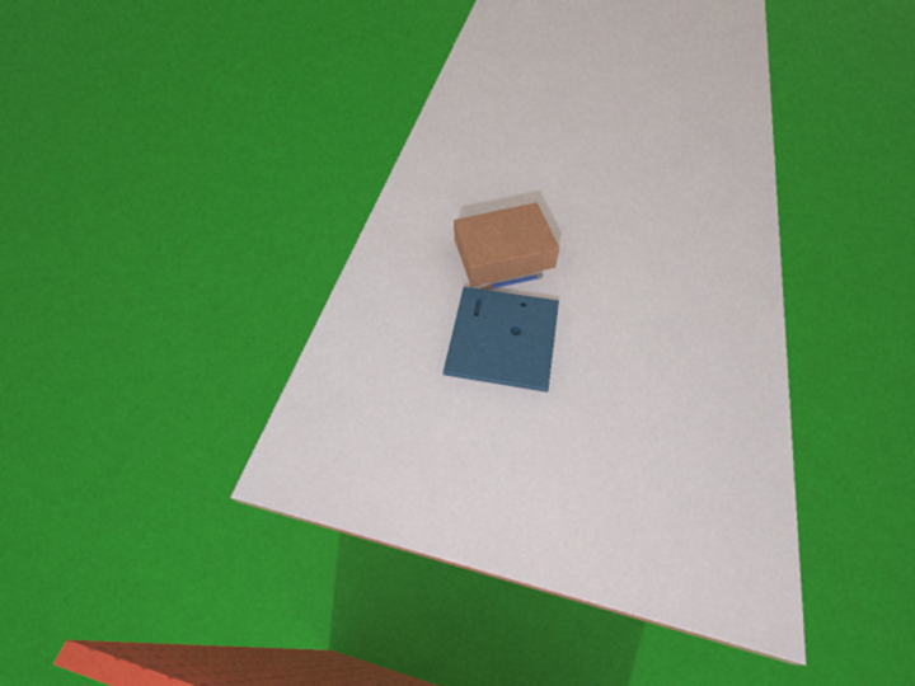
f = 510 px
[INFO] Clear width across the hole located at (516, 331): 1.7 centimeters
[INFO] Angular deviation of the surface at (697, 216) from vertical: 90°
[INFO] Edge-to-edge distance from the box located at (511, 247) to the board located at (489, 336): 0.9 centimeters
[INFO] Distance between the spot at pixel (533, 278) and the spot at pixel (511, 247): 6.5 centimeters
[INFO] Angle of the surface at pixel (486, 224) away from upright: 90°
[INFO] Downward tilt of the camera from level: 59°
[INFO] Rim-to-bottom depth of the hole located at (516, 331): 0.8 centimeters
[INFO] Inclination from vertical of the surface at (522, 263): 1°
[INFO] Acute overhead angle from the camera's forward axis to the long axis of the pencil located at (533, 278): 78°
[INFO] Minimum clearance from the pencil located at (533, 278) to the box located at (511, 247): 0.7 centimeters
